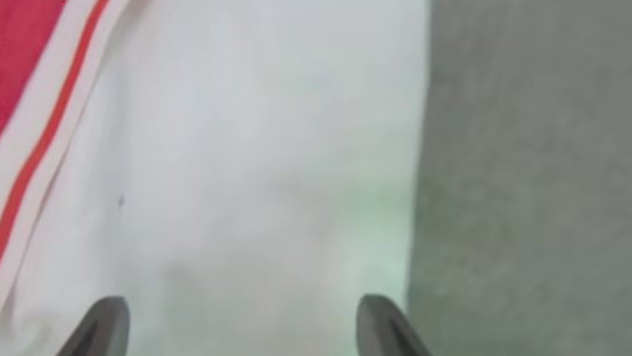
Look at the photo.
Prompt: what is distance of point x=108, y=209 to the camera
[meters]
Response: 0.140 m

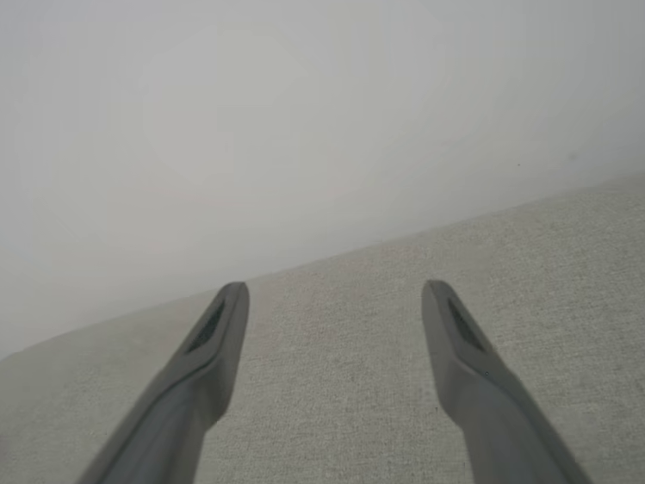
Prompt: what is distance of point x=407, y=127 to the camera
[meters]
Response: 0.502 m

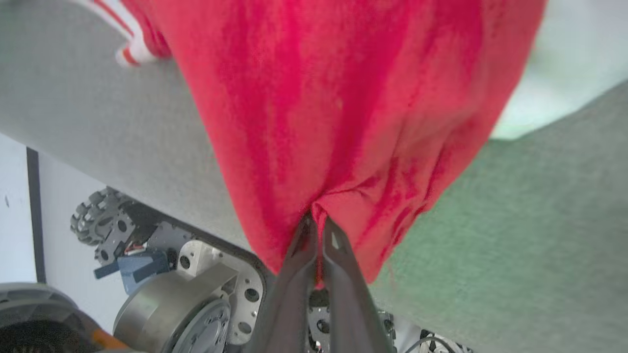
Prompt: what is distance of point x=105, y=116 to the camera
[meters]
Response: 0.161 m

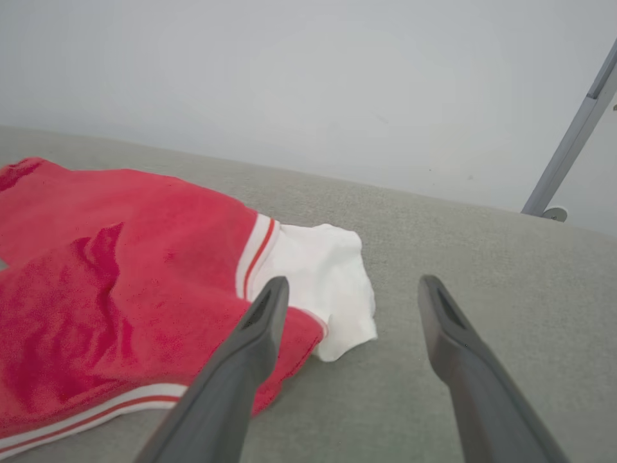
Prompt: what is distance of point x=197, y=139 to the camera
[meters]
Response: 0.561 m

